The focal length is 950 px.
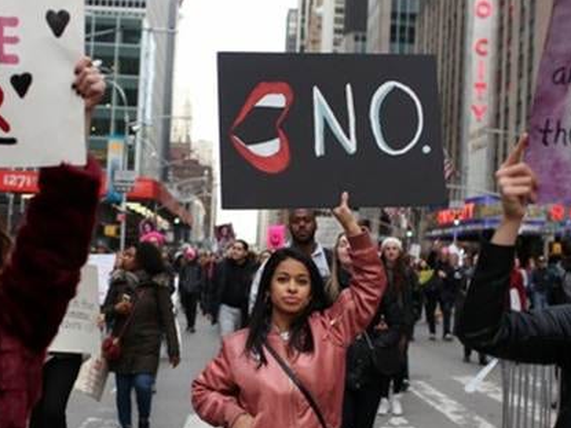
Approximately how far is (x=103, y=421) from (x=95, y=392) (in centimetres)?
217

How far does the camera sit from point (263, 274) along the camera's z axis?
15.1 ft

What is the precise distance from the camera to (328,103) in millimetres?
4789

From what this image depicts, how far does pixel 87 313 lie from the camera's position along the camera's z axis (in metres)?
7.09

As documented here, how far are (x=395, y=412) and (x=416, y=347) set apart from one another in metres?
8.30

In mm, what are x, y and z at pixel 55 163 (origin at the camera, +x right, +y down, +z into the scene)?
(-684, -152, 2817)

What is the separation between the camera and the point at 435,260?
23021 mm

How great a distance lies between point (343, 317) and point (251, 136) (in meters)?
1.00

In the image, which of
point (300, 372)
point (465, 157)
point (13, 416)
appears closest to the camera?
point (13, 416)

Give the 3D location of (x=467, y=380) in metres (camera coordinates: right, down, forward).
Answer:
(2.58, 2.36, 13.42)

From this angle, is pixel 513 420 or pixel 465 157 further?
pixel 465 157

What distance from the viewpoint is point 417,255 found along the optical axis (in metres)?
27.7

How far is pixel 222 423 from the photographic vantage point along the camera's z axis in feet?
13.3

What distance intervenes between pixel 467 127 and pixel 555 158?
7849cm

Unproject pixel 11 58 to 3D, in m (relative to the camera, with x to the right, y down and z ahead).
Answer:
(-0.86, -0.49, 2.96)

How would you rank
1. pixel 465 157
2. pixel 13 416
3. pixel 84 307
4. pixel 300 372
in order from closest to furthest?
pixel 13 416
pixel 300 372
pixel 84 307
pixel 465 157

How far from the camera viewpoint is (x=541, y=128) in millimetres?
2945

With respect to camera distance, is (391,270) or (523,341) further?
(391,270)

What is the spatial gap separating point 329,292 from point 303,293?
156cm

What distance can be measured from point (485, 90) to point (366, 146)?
239 ft

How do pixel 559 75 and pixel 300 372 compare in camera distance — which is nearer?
pixel 559 75

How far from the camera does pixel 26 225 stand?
8.84 ft

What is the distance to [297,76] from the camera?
484 centimetres
